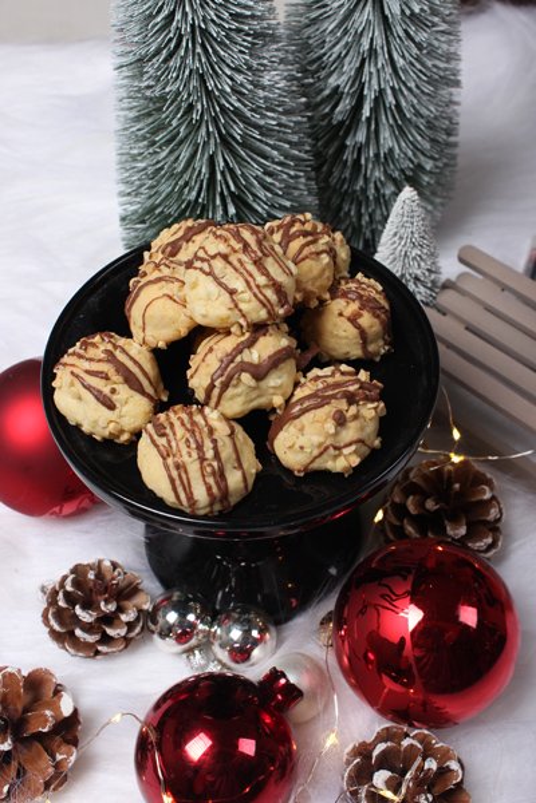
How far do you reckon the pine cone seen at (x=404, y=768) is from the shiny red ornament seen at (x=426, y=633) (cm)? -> 5.9 cm.
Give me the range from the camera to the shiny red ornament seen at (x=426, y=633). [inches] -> 25.8 in.
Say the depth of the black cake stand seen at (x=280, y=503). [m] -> 0.638 m.
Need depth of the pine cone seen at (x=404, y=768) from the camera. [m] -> 0.658 m.
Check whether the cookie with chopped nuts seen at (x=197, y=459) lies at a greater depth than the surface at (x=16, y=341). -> Nope.
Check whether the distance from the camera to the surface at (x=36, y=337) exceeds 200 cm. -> Nope.
